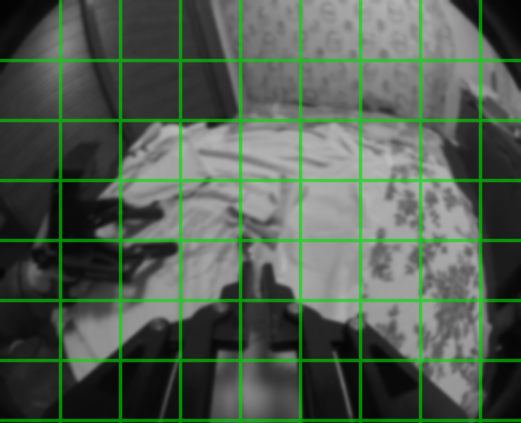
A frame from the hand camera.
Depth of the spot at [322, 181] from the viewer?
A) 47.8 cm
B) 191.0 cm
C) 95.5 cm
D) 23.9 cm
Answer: D
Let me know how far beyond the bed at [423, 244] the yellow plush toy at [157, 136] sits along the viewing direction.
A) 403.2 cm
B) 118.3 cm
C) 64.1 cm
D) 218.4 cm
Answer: C
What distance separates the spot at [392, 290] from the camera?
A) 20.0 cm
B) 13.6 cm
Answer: B
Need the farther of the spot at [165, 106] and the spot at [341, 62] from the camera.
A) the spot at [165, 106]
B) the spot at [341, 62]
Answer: B
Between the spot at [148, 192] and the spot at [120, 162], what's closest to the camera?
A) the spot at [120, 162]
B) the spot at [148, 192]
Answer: B
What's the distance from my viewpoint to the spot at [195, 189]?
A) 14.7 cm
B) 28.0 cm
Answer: B
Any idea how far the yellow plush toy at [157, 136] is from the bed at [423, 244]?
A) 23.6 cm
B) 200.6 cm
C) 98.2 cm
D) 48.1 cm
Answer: C
